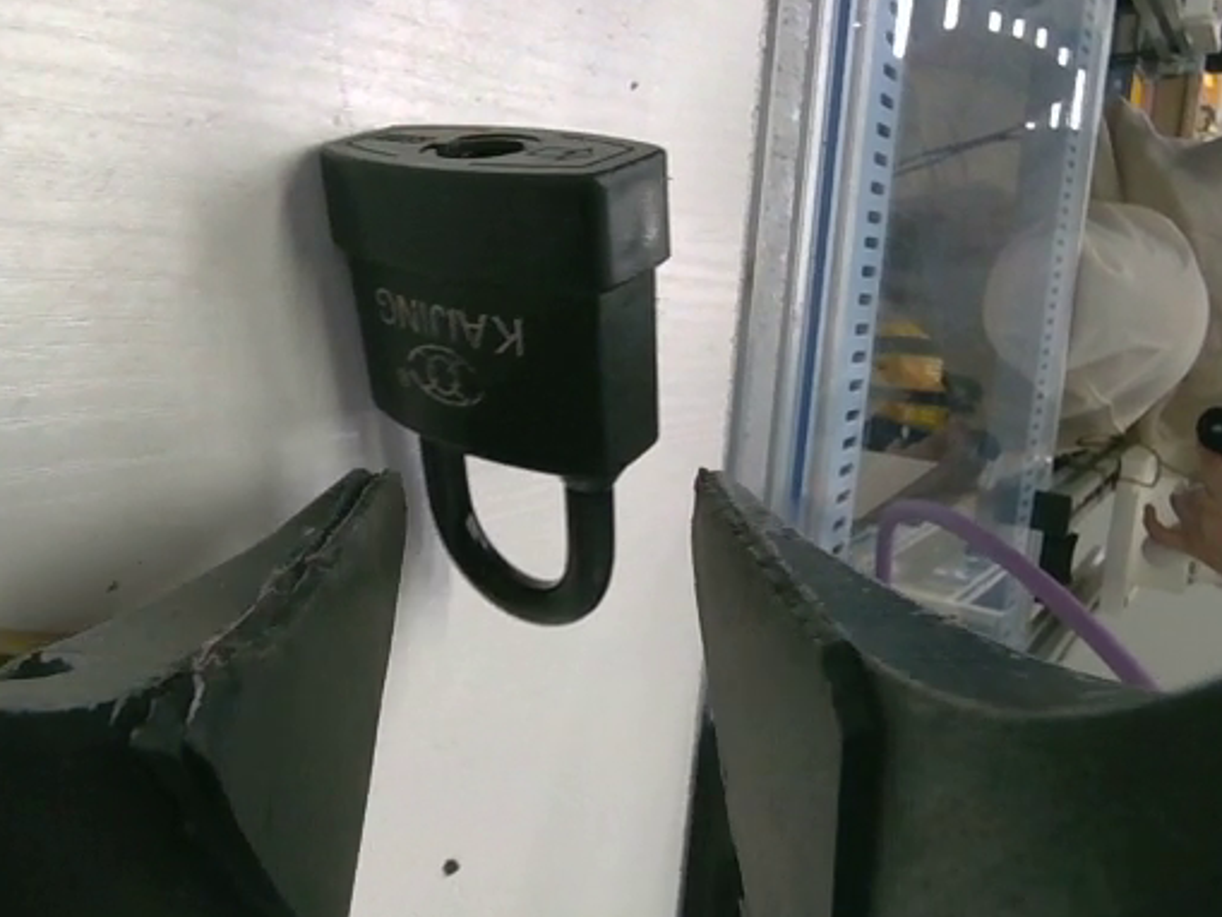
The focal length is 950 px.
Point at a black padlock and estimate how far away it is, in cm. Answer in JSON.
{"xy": [505, 250], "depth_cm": 13.0}
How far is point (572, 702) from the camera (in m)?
0.24
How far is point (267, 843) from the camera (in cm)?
8.3
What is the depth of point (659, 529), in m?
0.26
